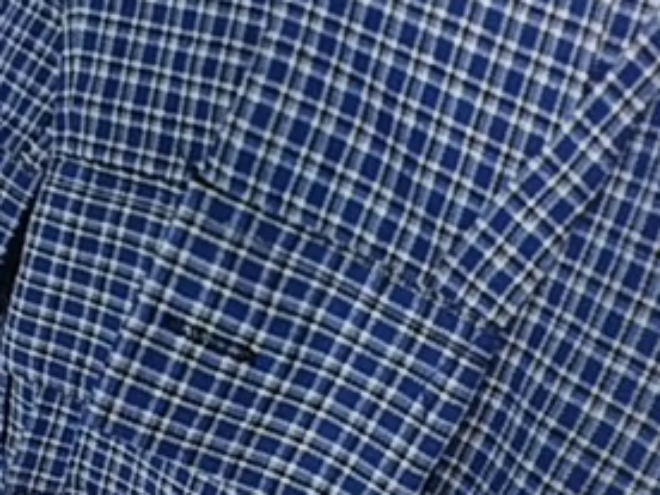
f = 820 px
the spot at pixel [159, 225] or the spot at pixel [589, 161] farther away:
The spot at pixel [159, 225].
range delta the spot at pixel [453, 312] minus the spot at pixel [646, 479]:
2.0 centimetres.
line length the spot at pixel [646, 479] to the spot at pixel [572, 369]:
2.4 centimetres.
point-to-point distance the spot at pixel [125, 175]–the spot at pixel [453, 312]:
7.4 centimetres.
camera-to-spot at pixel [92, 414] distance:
17.3 centimetres.
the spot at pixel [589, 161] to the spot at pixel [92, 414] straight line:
11.5 centimetres.
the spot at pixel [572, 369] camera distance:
14.2 centimetres.
